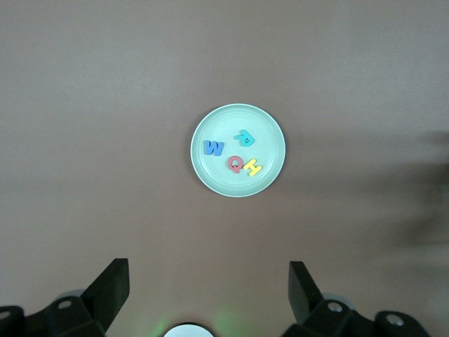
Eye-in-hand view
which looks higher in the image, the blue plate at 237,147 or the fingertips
In the image, the blue plate at 237,147 appears higher than the fingertips.
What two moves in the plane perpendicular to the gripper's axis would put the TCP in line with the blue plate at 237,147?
The gripper should go 3.3cm right and 7.6cm up.
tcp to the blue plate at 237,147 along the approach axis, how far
43.3cm forward.
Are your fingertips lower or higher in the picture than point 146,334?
The fingertips are higher in the picture.
